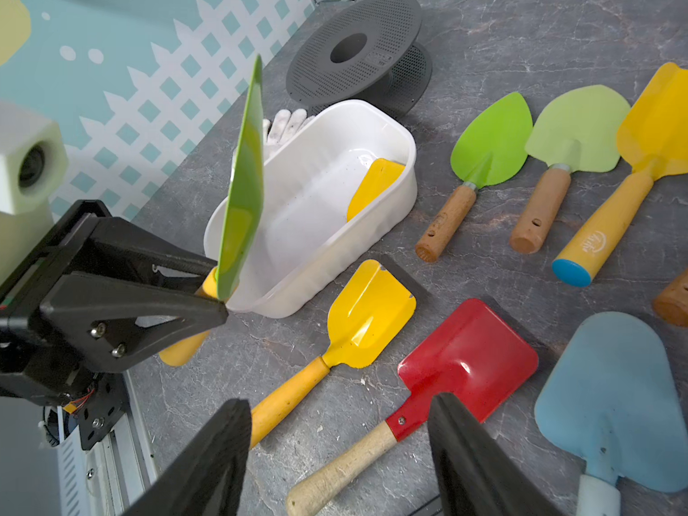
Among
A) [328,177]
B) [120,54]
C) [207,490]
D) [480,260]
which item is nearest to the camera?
[207,490]

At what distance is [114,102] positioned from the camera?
1.793 ft

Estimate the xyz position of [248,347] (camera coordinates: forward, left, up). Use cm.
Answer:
(34.5, 10.9, -9.5)

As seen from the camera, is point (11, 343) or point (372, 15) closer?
point (11, 343)

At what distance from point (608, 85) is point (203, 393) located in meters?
0.521

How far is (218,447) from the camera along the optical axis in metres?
0.072

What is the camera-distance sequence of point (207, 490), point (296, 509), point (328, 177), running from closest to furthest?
point (207, 490), point (296, 509), point (328, 177)

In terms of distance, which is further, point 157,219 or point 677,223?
point 157,219

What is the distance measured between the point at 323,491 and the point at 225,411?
17.8 centimetres

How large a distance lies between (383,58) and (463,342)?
31.5 centimetres

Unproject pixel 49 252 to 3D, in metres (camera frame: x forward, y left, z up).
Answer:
(0.155, 0.155, 0.003)

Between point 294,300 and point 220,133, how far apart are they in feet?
1.472

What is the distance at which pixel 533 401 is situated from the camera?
0.222 metres

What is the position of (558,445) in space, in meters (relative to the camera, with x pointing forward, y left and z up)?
(0.201, -0.139, -0.113)

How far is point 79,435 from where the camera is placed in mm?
394

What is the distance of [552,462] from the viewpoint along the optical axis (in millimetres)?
204

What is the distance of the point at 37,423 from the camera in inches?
17.12

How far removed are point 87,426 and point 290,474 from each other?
0.307 meters

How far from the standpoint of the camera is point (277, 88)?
0.582 m

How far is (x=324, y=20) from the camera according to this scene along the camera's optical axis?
0.638 m

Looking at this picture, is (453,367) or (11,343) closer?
(11,343)

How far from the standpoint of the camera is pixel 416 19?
364 mm

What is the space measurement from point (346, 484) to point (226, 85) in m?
0.725
